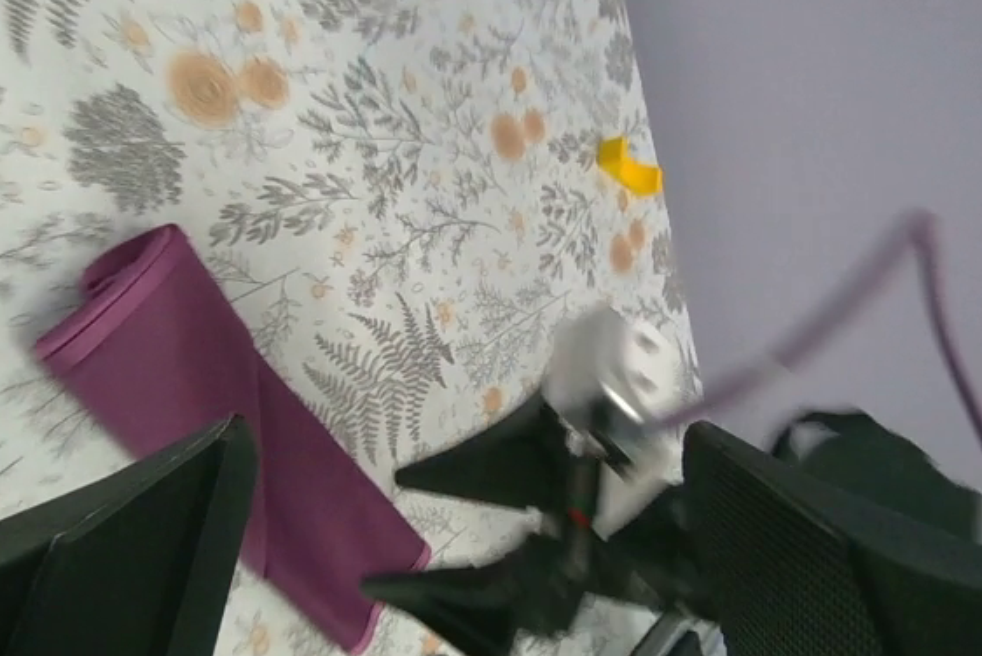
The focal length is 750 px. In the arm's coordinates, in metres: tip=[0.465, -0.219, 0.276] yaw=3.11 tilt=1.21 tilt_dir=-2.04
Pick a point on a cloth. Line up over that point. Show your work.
Cloth: pixel (152, 355)
Going straight down, the gripper lands at: (7, 430)
Error right in the image: about 0.052 m
Error up in the image: about 0.036 m
Image right, in the arm's axes = (cos(yaw), sin(yaw)) = (cos(3.11), sin(3.11)) = (-1.000, 0.032)
Image up, in the arm's axes = (-sin(yaw), cos(yaw)) = (-0.032, -1.000)
Move = error right * image right + error up * image up = 0.052 * (-1.000, 0.032) + 0.036 * (-0.032, -1.000) = (-0.053, -0.034) m
Goal = tip + move = (0.465, -0.219) + (-0.053, -0.034) = (0.412, -0.253) m
Distance to move = sqrt((-0.053)^2 + (-0.034)^2) = 0.063 m
Lined up before moving (within 0.02 m)? 0.063 >= 0.02, so no
